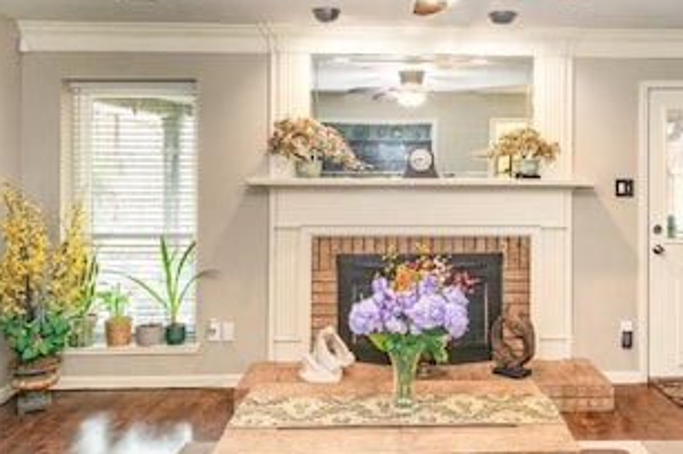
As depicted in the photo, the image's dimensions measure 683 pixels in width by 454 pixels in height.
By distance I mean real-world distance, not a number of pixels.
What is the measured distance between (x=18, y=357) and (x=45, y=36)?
2.11 m

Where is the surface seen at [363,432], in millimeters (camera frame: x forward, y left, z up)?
(2816, -102, -816)

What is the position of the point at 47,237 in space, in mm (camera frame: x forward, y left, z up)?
(4802, 1932, -45)

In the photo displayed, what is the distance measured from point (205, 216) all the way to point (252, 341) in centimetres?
93

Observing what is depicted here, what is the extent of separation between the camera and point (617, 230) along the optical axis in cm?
469

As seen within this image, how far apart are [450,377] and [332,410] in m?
1.36

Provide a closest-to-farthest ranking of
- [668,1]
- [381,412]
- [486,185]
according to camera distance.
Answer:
[381,412] < [668,1] < [486,185]

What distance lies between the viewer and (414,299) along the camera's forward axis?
2.92 m

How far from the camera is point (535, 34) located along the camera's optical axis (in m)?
4.52

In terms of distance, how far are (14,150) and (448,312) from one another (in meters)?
3.38

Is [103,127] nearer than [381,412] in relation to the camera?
No

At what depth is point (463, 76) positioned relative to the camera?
193 inches

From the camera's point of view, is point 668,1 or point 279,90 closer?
point 668,1

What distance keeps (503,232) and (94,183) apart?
9.56 ft

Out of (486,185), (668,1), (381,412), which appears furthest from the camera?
(486,185)

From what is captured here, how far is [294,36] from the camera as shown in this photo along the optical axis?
466 centimetres

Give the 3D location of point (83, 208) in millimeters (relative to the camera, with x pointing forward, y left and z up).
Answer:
(4975, 1774, 153)

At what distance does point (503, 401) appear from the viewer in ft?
10.2

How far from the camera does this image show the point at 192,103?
4.94 m

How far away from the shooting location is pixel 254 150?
4.81 m

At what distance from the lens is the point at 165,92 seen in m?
4.94

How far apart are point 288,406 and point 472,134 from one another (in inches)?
101
